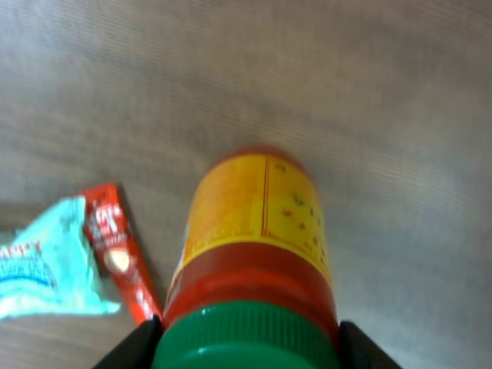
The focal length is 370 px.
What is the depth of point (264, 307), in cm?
7.1
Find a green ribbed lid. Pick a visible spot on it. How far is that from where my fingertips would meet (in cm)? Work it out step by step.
Where the fingertips would meet: at (248, 338), depth ≈ 9.5 cm
Green ribbed lid: at (244, 357), depth ≈ 6.4 cm
Ahead = object depth - fingertip depth = 6.4 - 9.5 = -3.1 cm
Right of the fingertips ≈ -0.1 cm
Down from the fingertips ≈ -0.8 cm
Straight-line distance = √(ahead² + right² + down²) = √((-3.1)² + (-0.1)² + (-0.8)²) = 3.2 cm
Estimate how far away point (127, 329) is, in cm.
27.8
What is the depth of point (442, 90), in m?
0.23
